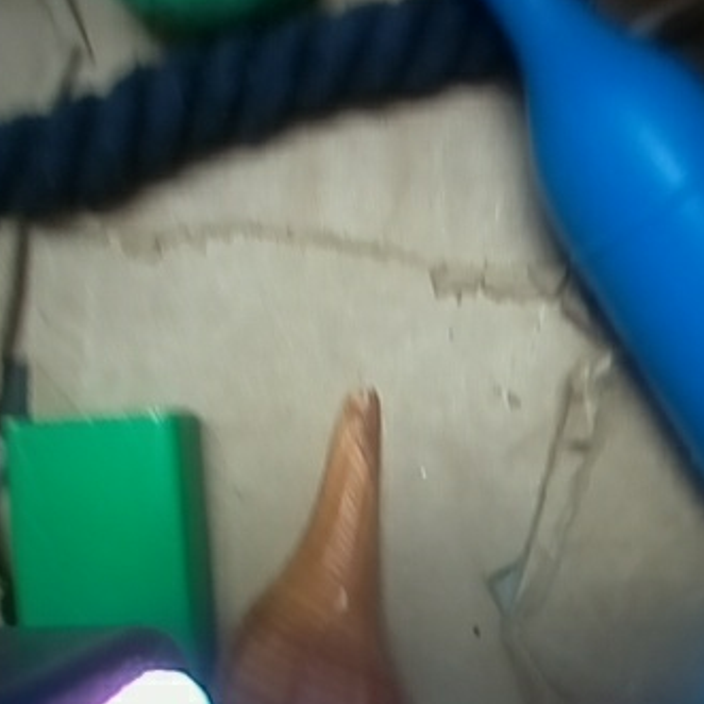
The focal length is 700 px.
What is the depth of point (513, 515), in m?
0.13
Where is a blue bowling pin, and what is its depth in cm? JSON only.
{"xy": [692, 283], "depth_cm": 10.8}
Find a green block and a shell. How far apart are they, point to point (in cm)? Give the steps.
Green block: at (109, 517), depth ≈ 12.1 cm
Shell: at (322, 624), depth ≈ 12.1 cm
Offset across the image ≈ 4.1 cm
Depth offset = 12.1 - 12.1 = 0.0 cm
Distance = √(offset across the image² + depth offset²) = √(4.1² + 0.0²) = 4.1 cm
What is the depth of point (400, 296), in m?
0.14
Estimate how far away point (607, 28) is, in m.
0.11
